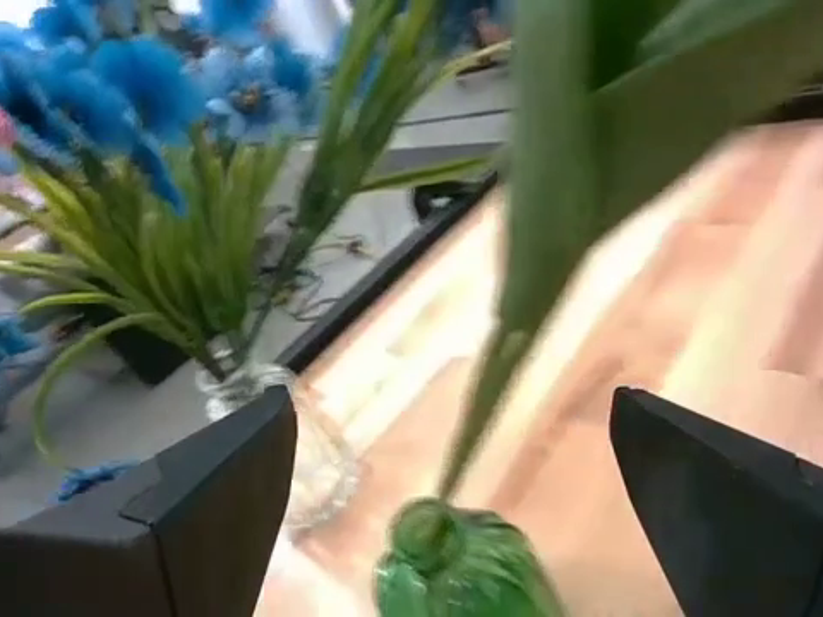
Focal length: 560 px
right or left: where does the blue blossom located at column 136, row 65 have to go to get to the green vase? right
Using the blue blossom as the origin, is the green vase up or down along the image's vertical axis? down
